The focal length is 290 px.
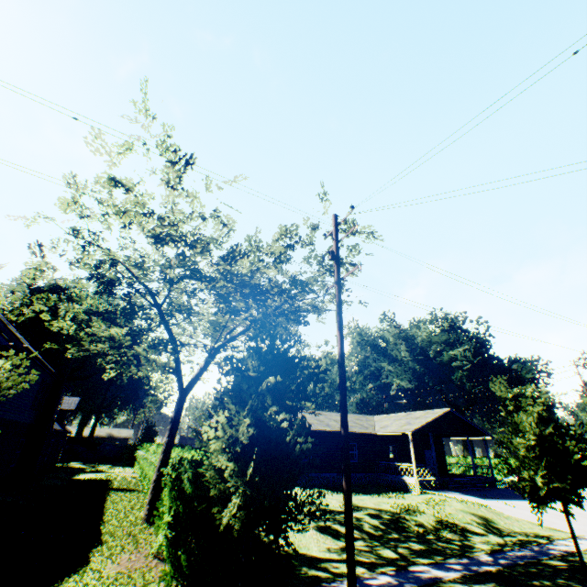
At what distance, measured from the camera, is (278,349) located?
8.46 metres

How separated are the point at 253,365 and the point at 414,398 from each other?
77.4 meters

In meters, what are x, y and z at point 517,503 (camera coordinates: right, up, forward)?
(16.01, -15.03, 20.95)

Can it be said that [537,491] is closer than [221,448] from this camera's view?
No

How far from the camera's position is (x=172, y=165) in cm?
909

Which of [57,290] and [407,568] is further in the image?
[57,290]

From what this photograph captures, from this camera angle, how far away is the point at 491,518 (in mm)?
16406

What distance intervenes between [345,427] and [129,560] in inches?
328

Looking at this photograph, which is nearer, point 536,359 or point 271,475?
point 271,475

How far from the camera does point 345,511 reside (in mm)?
7512

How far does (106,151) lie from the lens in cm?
868

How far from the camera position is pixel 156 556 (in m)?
9.84

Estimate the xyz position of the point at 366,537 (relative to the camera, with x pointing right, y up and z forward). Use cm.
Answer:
(321, -1076, 1292)

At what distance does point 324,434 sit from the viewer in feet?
88.4

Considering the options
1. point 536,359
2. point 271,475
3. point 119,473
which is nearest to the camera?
point 271,475

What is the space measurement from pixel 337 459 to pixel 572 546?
16.4 m

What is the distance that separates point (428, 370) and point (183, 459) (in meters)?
71.1

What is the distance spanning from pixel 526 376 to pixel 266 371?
74.3 meters

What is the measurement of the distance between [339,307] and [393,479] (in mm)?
23365

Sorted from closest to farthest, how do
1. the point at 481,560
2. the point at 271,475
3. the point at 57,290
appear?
the point at 271,475 → the point at 481,560 → the point at 57,290

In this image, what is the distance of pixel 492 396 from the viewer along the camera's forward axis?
62625mm

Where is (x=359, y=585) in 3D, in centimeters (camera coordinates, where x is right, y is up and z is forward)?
(194, -851, 855)

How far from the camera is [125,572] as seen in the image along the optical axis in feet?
29.0
